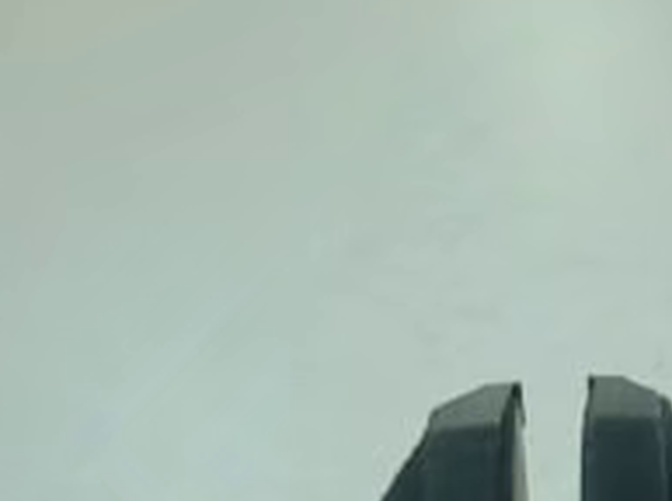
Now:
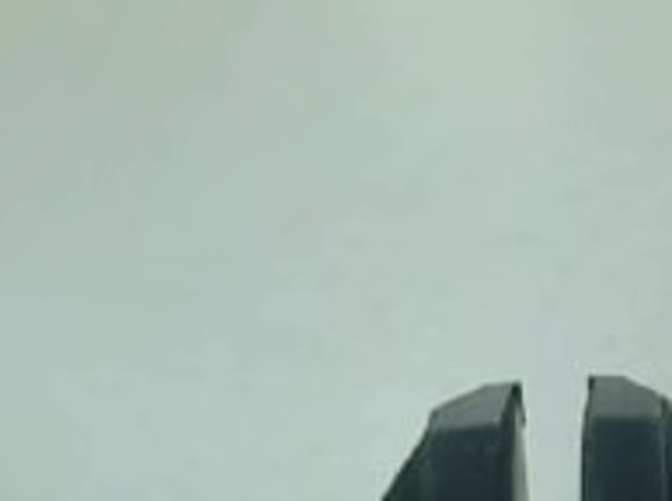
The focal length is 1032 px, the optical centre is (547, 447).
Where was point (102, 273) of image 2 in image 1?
[169, 317]
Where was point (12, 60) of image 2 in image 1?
[109, 126]
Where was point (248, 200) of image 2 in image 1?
[311, 240]
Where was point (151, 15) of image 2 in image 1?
[237, 75]
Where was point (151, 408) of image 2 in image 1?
[200, 446]
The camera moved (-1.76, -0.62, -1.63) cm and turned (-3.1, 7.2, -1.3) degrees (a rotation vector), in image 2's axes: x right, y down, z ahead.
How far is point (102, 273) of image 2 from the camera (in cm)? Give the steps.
In image 1: (169, 317)
Lens distortion: small
Without the rotation = (169, 317) rotated by (3.1, -7.2, 1.3) degrees = (14, 240)
Parallax in x = 14 - 102 = -88 px
Pixels from centre = 14 - 547 = -533 px
Depth = (focal length × move right - pixels from centre × move ahead) / parallax = (1032 × (-1.76) - (-533) × (-1.63)) / (-88) = (-1816.32 - 868.79) / (-88) = -2685.11 / (-88) = 30.5 cm
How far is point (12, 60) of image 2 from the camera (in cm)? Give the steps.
In image 1: (109, 126)
Lens distortion: small
Without the rotation = (109, 126) rotated by (3.1, -7.2, 1.3) degrees = (-55, 28)
Parallax in x = -55 - 12 = -67 px
Pixels from centre = -55 - 547 = -602 px
Depth = (focal length × move right - pixels from centre × move ahead) / parallax = (1032 × (-1.76) - (-602) × (-1.63)) / (-67) = (-1816.32 - 981.26) / (-67) = -2797.58 / (-67) = 41.8 cm
